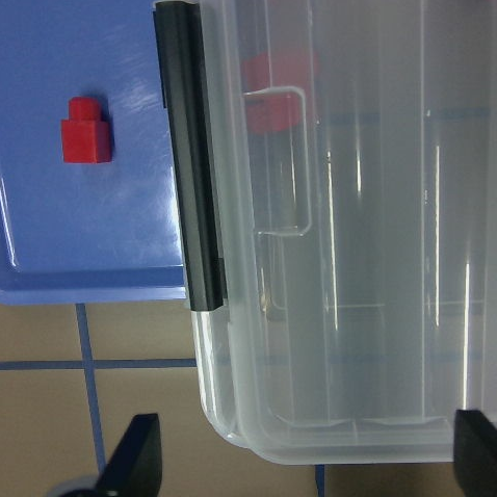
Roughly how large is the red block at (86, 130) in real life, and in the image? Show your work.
Physical span ≈ 5.9 cm
Edge pixels: (86, 97), (86, 162)
Apparent span = 162 − 97 = 65 px
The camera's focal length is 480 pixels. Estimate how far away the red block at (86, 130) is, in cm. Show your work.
Distance from the camera = focal length × physical span / apparent span = 480 × 5.9 / 65 = 43.6 cm
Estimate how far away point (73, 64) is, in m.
0.440
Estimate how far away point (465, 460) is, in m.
0.137
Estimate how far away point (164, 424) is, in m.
0.521
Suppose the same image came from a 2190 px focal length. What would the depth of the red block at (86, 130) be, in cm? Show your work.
Distance from the camera = focal length × physical span / apparent span = 2190 × 5.9 / 65 = 198.8 cm
